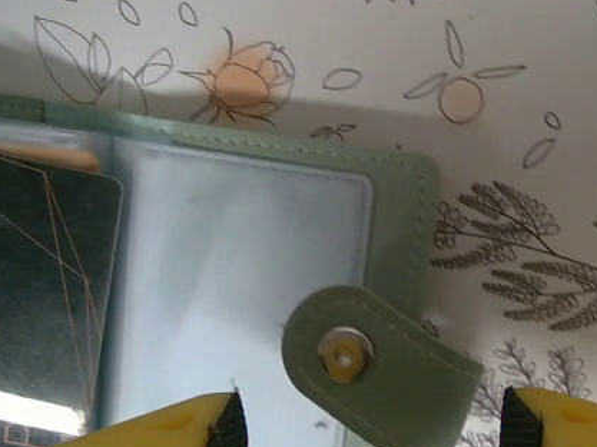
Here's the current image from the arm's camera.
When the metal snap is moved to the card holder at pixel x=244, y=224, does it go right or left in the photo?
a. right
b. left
b

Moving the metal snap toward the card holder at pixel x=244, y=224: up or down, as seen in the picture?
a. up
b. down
a

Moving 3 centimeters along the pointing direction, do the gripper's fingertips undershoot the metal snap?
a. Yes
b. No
b

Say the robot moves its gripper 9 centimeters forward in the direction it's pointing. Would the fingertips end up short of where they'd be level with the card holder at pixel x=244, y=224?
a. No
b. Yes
a

